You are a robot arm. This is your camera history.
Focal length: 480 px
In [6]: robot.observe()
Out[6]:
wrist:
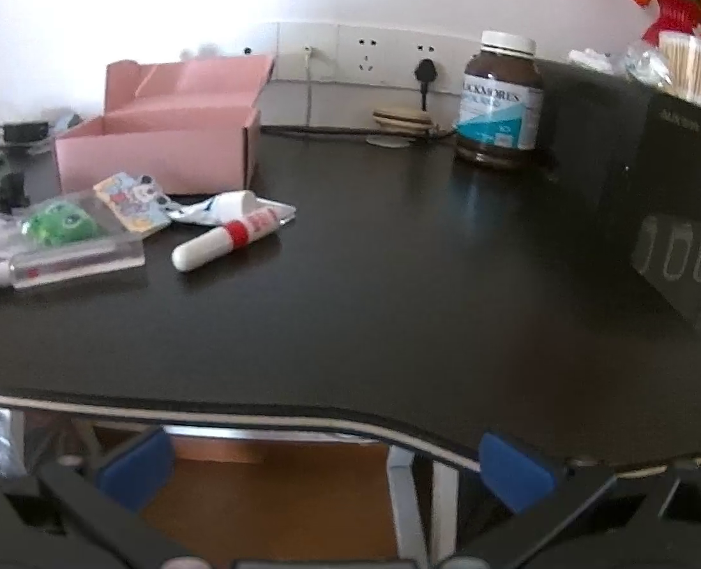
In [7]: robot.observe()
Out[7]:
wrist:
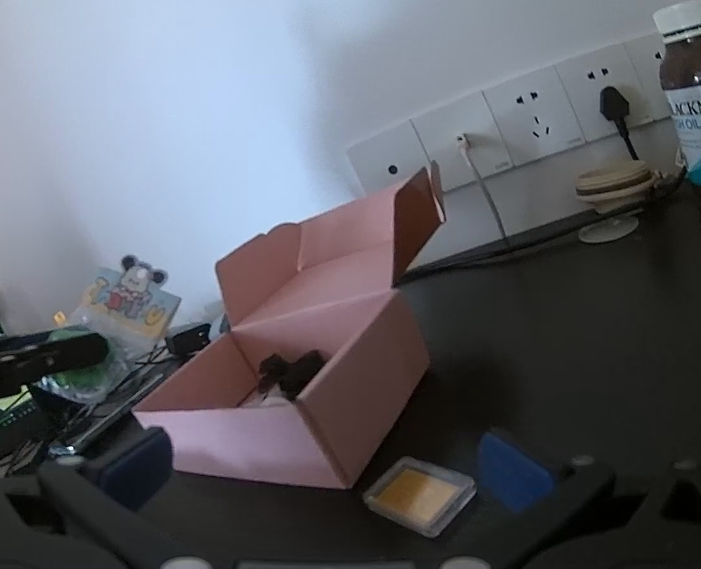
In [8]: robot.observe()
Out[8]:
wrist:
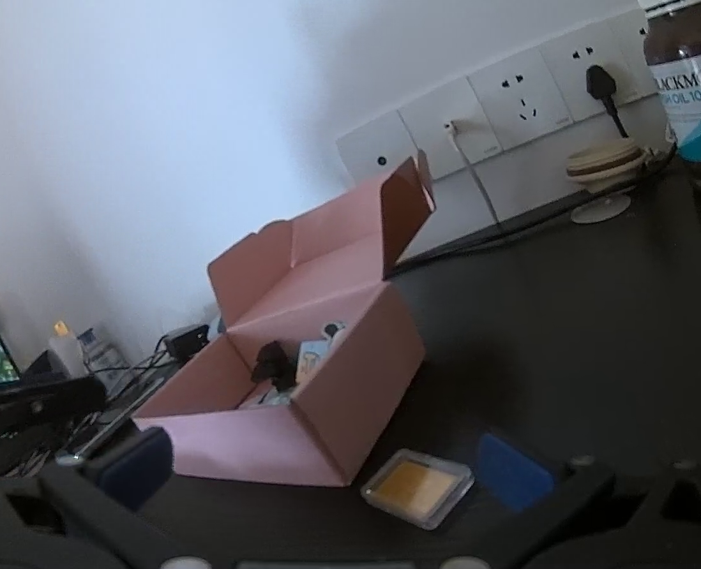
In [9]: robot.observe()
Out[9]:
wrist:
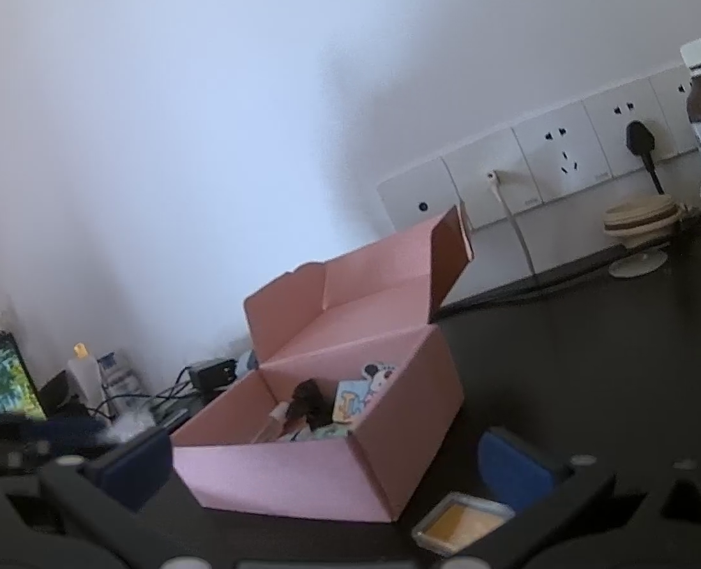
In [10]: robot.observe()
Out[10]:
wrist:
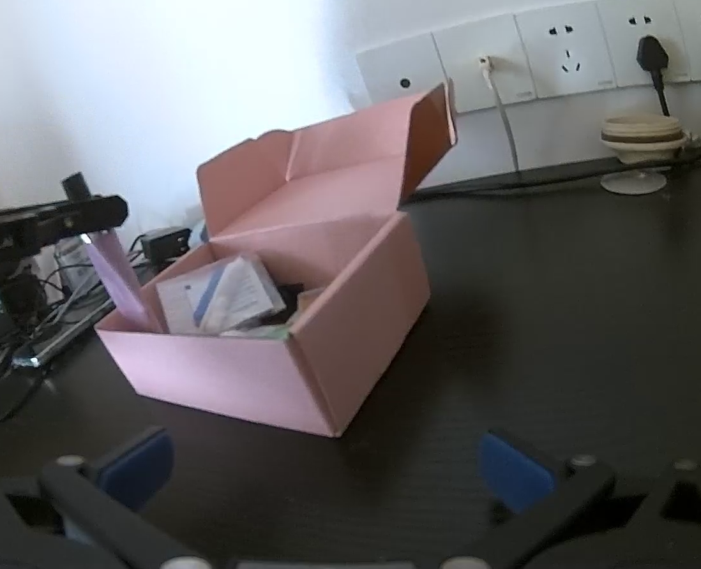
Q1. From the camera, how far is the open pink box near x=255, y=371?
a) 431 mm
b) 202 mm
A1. b

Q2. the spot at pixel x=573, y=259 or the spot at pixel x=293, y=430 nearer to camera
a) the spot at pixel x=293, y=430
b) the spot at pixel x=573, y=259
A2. a

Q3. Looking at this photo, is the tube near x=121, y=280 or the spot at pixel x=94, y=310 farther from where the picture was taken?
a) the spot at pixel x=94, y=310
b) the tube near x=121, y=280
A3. a

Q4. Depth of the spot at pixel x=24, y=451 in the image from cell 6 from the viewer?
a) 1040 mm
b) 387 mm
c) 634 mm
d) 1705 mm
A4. c

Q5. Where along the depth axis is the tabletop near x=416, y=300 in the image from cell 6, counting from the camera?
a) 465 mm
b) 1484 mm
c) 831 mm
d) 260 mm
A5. d

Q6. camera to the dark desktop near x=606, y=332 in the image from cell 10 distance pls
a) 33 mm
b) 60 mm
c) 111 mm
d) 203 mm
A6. d

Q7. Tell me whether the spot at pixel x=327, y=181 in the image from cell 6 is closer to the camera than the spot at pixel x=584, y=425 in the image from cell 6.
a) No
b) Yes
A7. a

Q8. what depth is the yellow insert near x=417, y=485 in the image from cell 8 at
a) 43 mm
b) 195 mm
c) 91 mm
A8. b

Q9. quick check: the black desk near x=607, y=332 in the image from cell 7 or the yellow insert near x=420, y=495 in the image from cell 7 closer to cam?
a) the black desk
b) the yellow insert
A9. b

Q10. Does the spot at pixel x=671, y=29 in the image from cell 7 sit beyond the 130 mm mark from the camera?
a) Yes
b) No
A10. a

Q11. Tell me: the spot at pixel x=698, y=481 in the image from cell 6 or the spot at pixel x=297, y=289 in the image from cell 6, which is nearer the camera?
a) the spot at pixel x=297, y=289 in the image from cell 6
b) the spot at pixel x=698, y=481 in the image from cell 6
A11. b

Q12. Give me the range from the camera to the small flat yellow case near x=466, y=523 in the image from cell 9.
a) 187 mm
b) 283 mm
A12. a

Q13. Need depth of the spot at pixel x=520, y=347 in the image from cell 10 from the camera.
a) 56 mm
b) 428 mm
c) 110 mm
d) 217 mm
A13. d

